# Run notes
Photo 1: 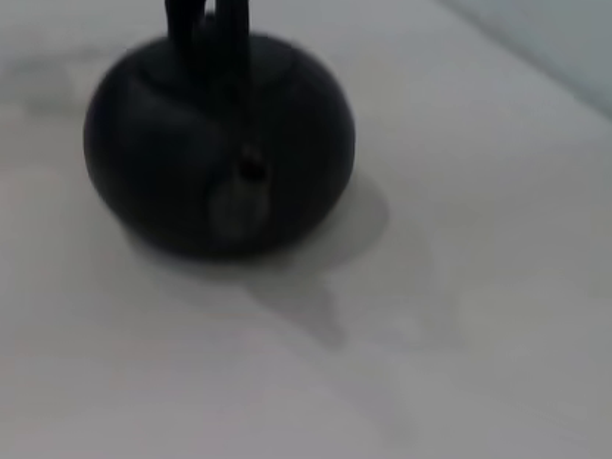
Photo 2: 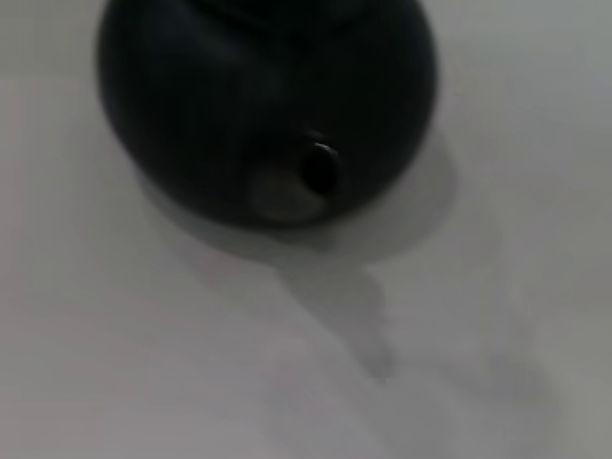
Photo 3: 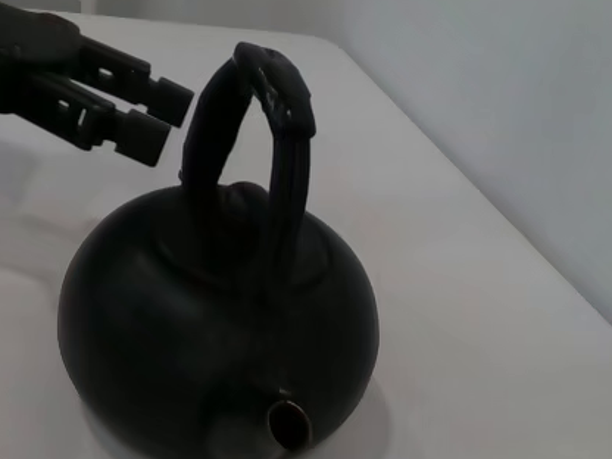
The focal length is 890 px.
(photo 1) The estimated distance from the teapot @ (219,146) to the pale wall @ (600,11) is 0.28 m.
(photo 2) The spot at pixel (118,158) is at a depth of 0.36 m.
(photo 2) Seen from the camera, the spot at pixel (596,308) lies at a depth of 0.34 m.
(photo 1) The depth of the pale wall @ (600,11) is 0.54 m.
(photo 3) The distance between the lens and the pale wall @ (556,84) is 0.54 m.
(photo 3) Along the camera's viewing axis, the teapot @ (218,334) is 0.31 m out.
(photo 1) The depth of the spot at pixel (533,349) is 0.38 m.
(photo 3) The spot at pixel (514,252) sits 0.55 m from the camera.
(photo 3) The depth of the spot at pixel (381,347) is 0.44 m.
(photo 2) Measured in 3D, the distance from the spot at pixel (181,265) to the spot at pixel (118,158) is 0.06 m.
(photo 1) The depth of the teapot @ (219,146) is 0.38 m.
